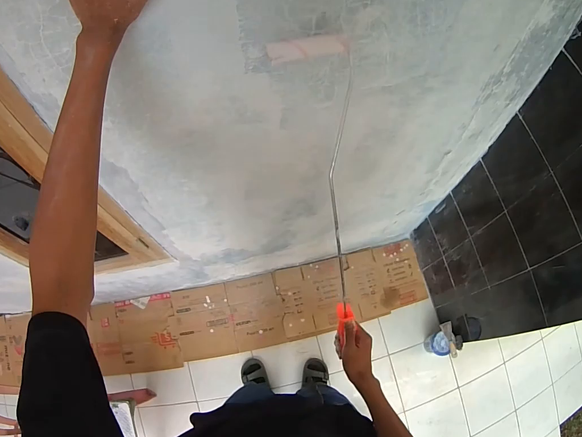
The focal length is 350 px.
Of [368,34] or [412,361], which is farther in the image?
[412,361]

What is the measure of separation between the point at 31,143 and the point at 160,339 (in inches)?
50.47

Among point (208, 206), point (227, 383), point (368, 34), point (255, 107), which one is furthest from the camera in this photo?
point (227, 383)

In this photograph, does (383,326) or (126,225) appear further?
(383,326)

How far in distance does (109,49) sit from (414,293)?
163.4cm

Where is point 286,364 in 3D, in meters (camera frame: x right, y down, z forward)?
(-0.018, 0.654, 1.473)

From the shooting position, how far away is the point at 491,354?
1.500 meters

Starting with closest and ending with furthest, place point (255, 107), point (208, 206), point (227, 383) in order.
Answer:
point (255, 107)
point (208, 206)
point (227, 383)

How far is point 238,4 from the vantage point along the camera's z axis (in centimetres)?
35.1

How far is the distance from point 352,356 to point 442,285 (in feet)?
3.571

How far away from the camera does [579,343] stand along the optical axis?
1.474 m

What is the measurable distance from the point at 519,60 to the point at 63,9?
32.40 inches

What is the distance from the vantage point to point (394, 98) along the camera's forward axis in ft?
2.025

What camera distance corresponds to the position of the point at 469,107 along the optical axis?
725 millimetres

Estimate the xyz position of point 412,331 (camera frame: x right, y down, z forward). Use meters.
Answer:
(0.578, 0.551, 1.546)

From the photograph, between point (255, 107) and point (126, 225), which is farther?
point (126, 225)

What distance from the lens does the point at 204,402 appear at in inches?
54.80

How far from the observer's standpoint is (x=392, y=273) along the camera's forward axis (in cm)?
165.8

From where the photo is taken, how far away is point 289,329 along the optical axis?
5.080ft

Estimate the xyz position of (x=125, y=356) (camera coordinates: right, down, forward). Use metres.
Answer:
(-0.795, 0.690, 1.480)

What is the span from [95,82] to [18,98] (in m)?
0.210

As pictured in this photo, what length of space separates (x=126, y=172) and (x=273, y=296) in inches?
43.24

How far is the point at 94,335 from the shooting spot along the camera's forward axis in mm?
1507
